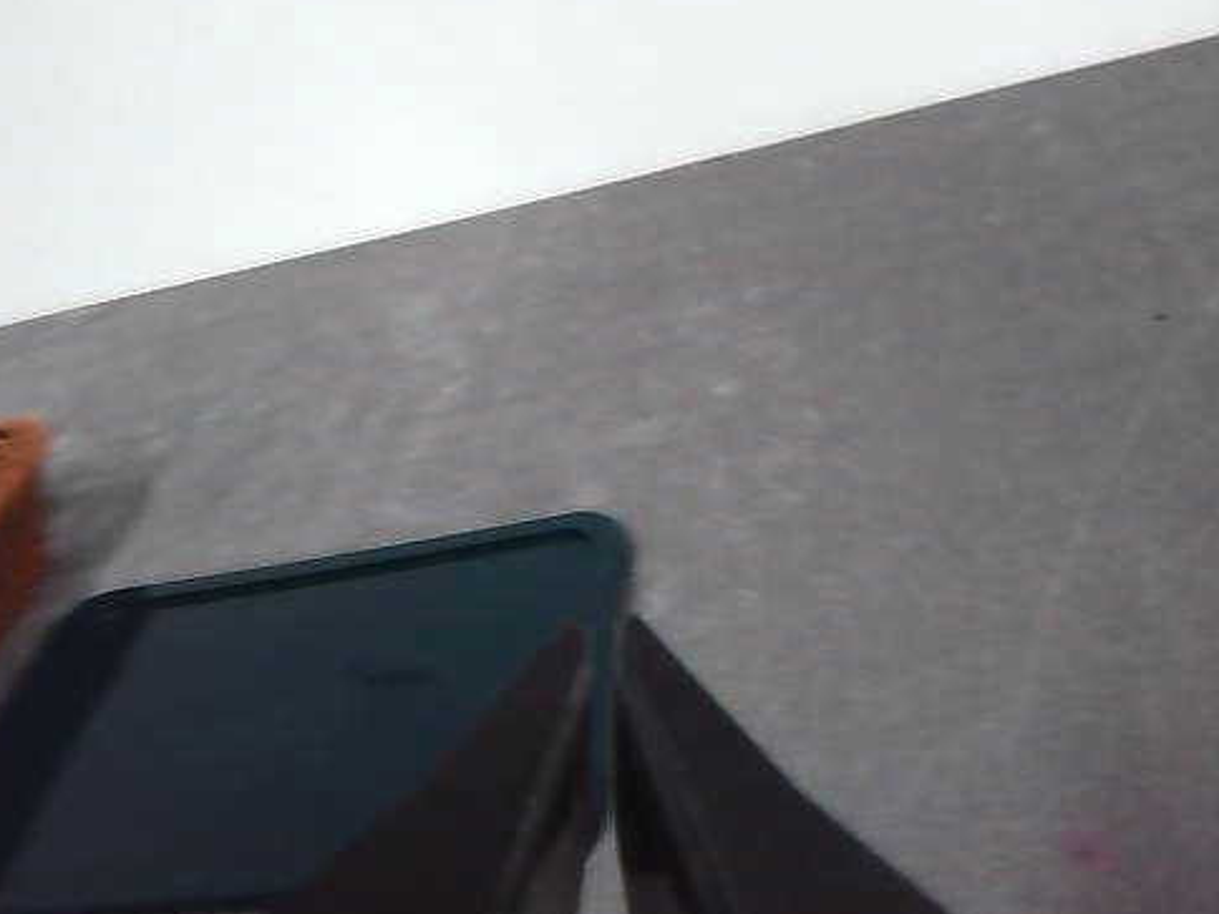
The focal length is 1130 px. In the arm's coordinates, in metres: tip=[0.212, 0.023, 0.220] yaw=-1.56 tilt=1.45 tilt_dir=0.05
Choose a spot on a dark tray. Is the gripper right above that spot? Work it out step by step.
Dark tray: at (313, 718)
Going straight down, the gripper lands: below the image
Offset right in the image ≈ -0.173 m
Offset up in the image ≈ 0.217 m
Image right, in the arm's axes = (cos(yaw), sin(yaw)) = (cos(-1.56), sin(-1.56)) = (0.011, -1.000)
Image up, in the arm's axes = (-sin(yaw), cos(yaw)) = (1.000, 0.011)
Move = offset right × image right + offset up × image up = -0.173 × (0.011, -1.000) + 0.217 × (1.000, 0.011) = (0.215, 0.175) m
New position = tip + move = (0.212, 0.023) + (0.215, 0.175) = (0.427, 0.198) m
Distance to move = √(0.215² + 0.175²) = 0.277 m
Lined up (within 0.02 m)? 0.277 ≥ 0.02, so no
